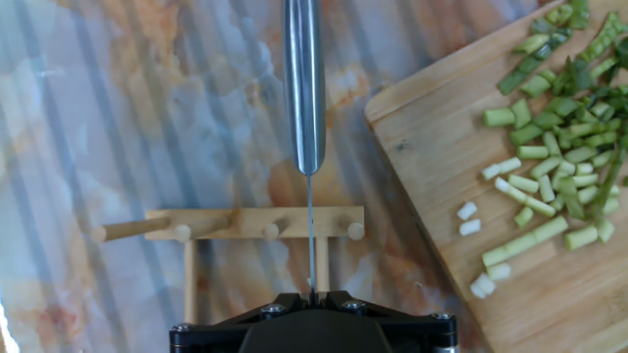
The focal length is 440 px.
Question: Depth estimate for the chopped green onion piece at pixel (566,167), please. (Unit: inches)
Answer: Roughly 12.1 inches from the viewpoint.

